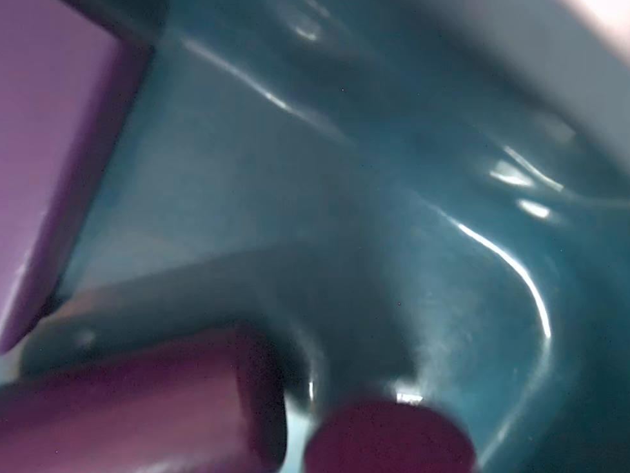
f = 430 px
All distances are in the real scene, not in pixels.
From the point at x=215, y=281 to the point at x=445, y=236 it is 53 millimeters.
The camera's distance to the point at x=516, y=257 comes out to 97 millimeters.
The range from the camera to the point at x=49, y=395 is 85 millimeters.
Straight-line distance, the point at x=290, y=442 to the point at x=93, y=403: 51 millimeters.
